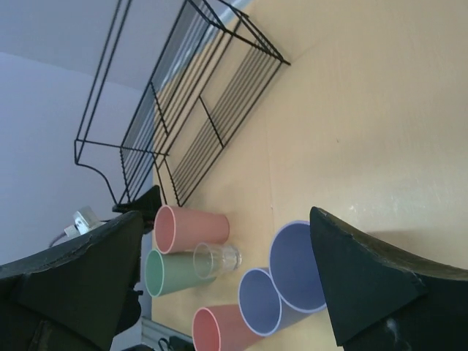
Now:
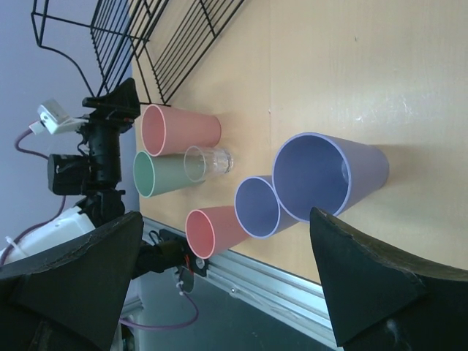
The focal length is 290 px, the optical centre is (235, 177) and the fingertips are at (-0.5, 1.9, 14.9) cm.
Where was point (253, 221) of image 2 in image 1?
[256, 317]
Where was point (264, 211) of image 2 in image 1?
[266, 305]
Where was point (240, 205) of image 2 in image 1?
[243, 300]
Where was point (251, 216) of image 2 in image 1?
[255, 311]
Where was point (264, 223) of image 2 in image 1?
[267, 318]
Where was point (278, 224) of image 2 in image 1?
[281, 318]
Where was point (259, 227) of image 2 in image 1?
[262, 322]
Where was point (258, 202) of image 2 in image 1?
[260, 295]
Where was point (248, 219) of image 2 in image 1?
[252, 315]
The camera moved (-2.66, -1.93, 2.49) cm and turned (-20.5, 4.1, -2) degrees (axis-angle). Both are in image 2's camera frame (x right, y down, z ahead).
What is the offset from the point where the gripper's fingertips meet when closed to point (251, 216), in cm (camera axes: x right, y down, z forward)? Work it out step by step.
Match in image 1: (255, 311)
Lens distortion: small
Corrected for the turn = (255, 311) rotated by (20.5, -4.1, 2) degrees = (231, 199)
Disparity in x = 231 - 251 = -20 px
Pixels from centre = 231 - 235 = -4 px
Depth = (focal length * move right - pixels from centre * move ahead) / disparity = (290 * (-2.66) - (-4) * 2.49) / (-20) = (-771.4 - (-9.96)) / (-20) = -761.44 / (-20) = 38.1 cm
Right of the camera = (x - centre x) * depth / focal length = (251 - 235) * 38.1 / 290 = 2.1 cm
Down from the camera = (y - centre y) * depth / focal length = (216 - 177) * 38.1 / 290 = 5.1 cm
From the fingertips = (right, down, depth) - fingertips = (2.1, 5.1, 38.1) - (-0.5, 1.9, 14.9) = (2.6, 3.2, 23.2) cm
If I closed now, would that point be between the fingertips? no
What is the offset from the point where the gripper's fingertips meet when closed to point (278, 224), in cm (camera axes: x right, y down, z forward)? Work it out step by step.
Match in image 1: (281, 318)
Lens distortion: small
Corrected for the turn = (281, 318) rotated by (20.5, -4.1, 2) degrees = (254, 205)
Disparity in x = 254 - 278 = -24 px
Pixels from centre = 254 - 235 = 19 px
Depth = (focal length * move right - pixels from centre * move ahead) / disparity = (290 * (-2.66) - 19 * 2.49) / (-24) = (-771.4 - 47.31) / (-24) = -818.71 / (-24) = 34.1 cm
Right of the camera = (x - centre x) * depth / focal length = (278 - 235) * 34.1 / 290 = 5.1 cm
Down from the camera = (y - centre y) * depth / focal length = (224 - 177) * 34.1 / 290 = 5.5 cm
From the fingertips = (right, down, depth) - fingertips = (5.1, 5.5, 34.1) - (-0.5, 1.9, 14.9) = (5.6, 3.6, 19.2) cm
If I closed now, would that point be between the fingertips? no
